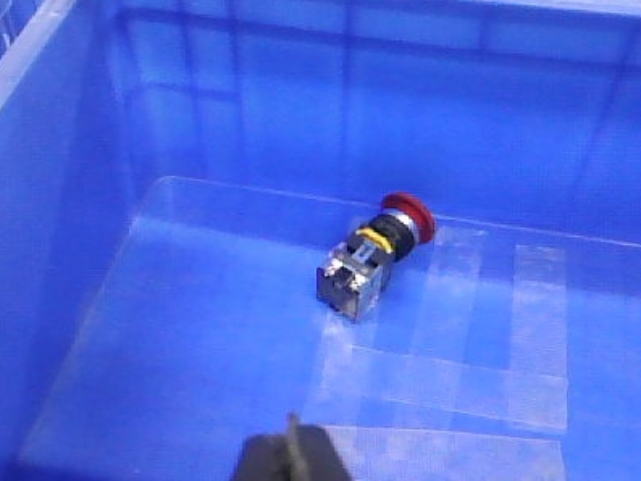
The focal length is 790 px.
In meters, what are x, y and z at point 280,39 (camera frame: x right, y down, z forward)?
(-0.022, -0.110, 0.439)

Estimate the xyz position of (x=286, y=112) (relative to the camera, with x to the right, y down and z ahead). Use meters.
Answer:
(-0.020, -0.076, 0.477)

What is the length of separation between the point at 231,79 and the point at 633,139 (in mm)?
225

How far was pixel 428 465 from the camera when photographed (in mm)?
411

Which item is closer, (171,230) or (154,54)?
(154,54)

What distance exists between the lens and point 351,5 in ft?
1.36

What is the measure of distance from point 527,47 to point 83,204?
24.9 cm

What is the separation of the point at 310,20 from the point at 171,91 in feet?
0.34

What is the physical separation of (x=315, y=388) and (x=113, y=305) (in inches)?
5.18

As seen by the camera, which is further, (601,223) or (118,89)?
(601,223)

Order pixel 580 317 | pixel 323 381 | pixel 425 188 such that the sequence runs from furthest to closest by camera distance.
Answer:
pixel 425 188 → pixel 580 317 → pixel 323 381

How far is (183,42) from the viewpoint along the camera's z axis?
454mm

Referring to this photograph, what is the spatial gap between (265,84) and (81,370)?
194 mm

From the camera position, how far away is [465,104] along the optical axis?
0.45 meters

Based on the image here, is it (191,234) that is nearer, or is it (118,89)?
(118,89)

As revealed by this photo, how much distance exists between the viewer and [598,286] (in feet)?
1.59

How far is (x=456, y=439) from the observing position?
42.0cm

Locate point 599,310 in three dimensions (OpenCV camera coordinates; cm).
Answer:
(16.2, 4.1, 47.4)

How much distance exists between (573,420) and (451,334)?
3.12 inches

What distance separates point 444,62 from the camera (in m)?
0.43

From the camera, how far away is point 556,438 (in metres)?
0.42

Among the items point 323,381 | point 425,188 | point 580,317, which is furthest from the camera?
point 425,188

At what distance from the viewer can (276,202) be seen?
0.53 metres
